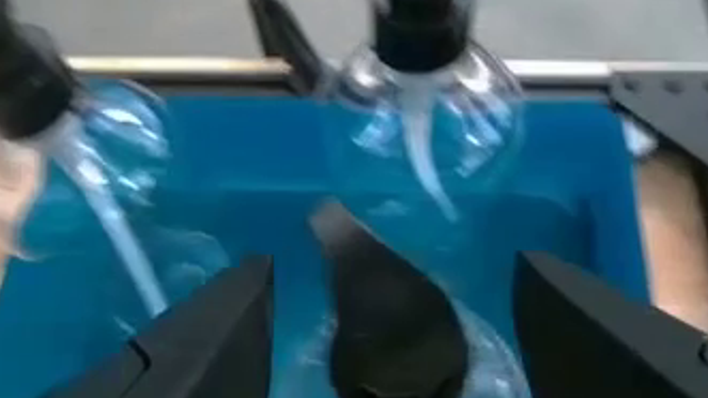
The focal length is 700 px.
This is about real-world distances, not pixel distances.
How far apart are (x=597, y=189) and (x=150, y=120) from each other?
0.20 meters

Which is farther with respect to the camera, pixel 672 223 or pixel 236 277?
pixel 672 223

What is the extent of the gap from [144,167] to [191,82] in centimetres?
16.8

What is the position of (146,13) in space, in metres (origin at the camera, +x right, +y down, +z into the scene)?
(-0.489, -0.436, 1.597)

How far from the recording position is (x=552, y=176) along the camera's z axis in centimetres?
32.5

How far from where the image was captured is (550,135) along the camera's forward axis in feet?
1.01

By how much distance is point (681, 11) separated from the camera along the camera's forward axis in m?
1.50

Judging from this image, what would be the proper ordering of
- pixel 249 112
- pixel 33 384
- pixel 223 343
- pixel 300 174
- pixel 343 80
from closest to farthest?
pixel 223 343
pixel 343 80
pixel 33 384
pixel 249 112
pixel 300 174

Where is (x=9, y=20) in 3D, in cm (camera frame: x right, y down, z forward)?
(-9.2, -4.8, 18.0)

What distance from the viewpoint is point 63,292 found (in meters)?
0.30

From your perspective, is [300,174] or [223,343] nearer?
[223,343]

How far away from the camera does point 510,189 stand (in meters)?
0.33

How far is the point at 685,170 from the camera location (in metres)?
0.34

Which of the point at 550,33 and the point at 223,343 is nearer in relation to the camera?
the point at 223,343

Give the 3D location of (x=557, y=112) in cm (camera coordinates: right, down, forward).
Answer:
(8.8, -3.8, 30.0)

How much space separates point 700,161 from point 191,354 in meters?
0.31

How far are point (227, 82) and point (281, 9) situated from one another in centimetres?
5.3

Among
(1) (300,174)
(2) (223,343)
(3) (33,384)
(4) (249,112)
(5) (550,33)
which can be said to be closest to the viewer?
(2) (223,343)

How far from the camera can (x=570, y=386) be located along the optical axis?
87 millimetres

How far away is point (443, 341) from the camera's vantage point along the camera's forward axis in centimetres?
14.3

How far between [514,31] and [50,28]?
1075mm

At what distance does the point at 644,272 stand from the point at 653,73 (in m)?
0.14

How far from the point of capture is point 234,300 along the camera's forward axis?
0.283 feet
